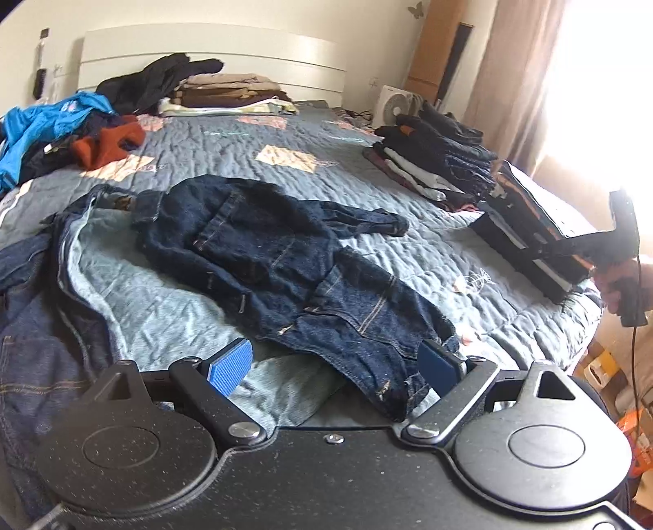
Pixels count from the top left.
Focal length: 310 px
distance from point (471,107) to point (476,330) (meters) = 1.74
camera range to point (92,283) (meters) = 0.33
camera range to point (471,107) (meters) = 1.63
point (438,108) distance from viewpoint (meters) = 1.84
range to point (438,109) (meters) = 1.84
